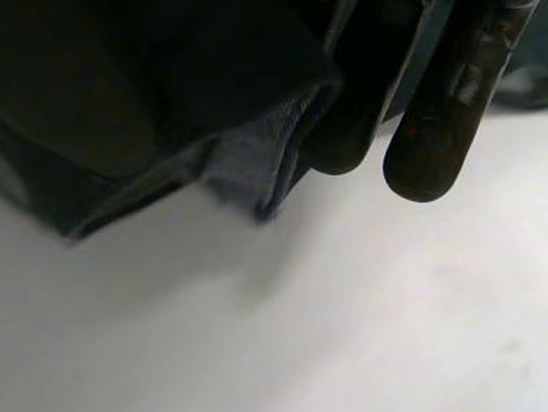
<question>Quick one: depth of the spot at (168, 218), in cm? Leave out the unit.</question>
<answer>17.4</answer>
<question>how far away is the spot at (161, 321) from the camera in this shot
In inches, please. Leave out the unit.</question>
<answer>6.4</answer>
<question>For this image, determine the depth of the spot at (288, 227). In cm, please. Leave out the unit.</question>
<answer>19.6</answer>
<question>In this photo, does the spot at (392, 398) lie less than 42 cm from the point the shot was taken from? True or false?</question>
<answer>True</answer>
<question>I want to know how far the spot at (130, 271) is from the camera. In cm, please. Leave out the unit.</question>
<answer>16.2</answer>
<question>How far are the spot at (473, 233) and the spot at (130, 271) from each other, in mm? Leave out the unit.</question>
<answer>151</answer>
